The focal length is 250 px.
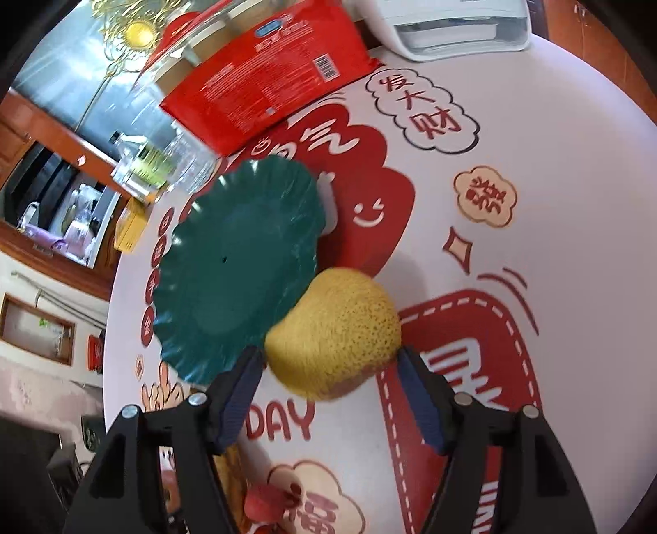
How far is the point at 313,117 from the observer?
0.922ft

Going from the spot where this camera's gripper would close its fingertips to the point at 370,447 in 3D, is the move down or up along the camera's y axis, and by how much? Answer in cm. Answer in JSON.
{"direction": "down", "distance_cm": 6.7}

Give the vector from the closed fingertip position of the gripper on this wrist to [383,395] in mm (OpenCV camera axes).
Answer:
(32, 32, 11)

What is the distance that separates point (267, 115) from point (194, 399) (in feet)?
1.170

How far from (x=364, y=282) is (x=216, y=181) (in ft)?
0.835

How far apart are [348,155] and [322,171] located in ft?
0.101

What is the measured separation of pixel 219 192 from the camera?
0.269m

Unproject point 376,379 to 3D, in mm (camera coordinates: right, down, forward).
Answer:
(29, 60, 146)

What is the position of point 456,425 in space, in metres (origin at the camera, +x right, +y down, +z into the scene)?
(0.041, 0.046, 0.065)

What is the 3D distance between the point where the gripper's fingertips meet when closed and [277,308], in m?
0.068

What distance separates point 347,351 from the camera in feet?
0.354

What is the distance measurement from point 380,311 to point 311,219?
0.099 m

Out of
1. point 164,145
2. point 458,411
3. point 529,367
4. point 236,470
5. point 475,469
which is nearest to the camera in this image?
point 475,469

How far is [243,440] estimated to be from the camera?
0.171 meters

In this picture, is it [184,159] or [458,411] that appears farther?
[184,159]

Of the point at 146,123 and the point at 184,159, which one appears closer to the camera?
the point at 184,159

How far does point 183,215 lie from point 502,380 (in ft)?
1.486

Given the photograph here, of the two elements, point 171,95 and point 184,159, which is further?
point 184,159

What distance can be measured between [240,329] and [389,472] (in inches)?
6.26

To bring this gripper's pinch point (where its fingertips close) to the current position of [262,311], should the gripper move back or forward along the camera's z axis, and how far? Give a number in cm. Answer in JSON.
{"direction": "forward", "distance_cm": 6.4}

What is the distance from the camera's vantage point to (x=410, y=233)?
0.168 meters

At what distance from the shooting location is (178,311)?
0.249 metres

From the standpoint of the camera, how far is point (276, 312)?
17.9 centimetres

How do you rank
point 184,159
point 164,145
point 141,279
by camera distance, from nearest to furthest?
point 184,159
point 141,279
point 164,145

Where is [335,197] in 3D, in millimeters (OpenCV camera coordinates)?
(5, -74, 210)

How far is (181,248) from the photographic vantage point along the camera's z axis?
0.278 metres

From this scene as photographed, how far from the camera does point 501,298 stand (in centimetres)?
12.6
